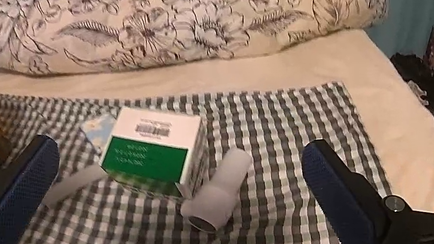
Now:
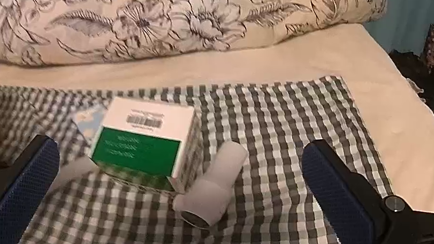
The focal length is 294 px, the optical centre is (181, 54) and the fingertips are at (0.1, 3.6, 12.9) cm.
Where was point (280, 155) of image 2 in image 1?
[284, 161]
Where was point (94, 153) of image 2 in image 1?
[104, 161]
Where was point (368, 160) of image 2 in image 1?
[369, 164]
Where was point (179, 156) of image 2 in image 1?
[187, 164]
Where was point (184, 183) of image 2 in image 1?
[192, 189]
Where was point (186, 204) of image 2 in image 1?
[193, 209]
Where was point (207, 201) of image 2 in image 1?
[213, 206]
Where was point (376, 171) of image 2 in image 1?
[376, 175]
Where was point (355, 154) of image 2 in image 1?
[356, 158]
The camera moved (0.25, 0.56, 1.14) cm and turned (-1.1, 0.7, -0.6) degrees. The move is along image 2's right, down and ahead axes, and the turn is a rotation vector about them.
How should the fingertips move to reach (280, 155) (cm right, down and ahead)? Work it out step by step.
Match in image 1: (284, 161)
Lens distortion: too large to triangulate
Depth by eye ≈ 31.5 cm
Right of the camera ≈ 11.6 cm
Down from the camera ≈ 11.8 cm
Offset = (right, down, depth) − fingertips = (11.6, 11.8, 31.5) − (0.1, 3.6, 12.9) = (11.5, 8.2, 18.6) cm
If I closed now, would that point be between the fingertips? no
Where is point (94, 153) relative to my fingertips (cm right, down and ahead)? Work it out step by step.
Match in image 1: (104, 161)
Lens distortion: too large to triangulate
Depth by eye ≈ 26.9 cm
Right of the camera ≈ -8.5 cm
Down from the camera ≈ 9.7 cm
Offset = (right, down, depth) − fingertips = (-8.5, 9.7, 26.9) − (0.1, 3.6, 12.9) = (-8.6, 6.1, 14.0) cm
If I closed now, would that point be between the fingertips? no
